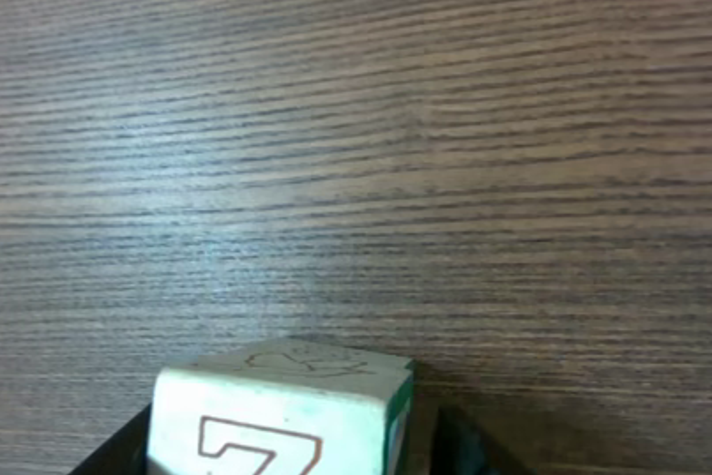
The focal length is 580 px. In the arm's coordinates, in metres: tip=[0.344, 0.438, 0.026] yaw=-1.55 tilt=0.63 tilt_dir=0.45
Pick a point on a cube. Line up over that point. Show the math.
Cube: at (281, 415)
Where the gripper would land: (304, 429)
Offset right in the image ≈ 0.004 m
Offset up in the image ≈ 0.006 m
Image right, in the arm's axes = (cos(yaw), sin(yaw)) = (cos(-1.55), sin(-1.55)) = (0.021, -1.000)
Image up, in the arm's axes = (-sin(yaw), cos(yaw)) = (1.000, 0.021)
Move = offset right × image right + offset up × image up = 0.004 × (0.021, -1.000) + 0.006 × (1.000, 0.021) = (0.006, -0.004) m
New position = tip + move = (0.344, 0.438) + (0.006, -0.004) = (0.350, 0.434) m
Length of the move = √(0.006² + (-0.004)²) = 0.007 m
Lined up to begin with (within 0.02 m)? 0.007 < 0.02, so yes
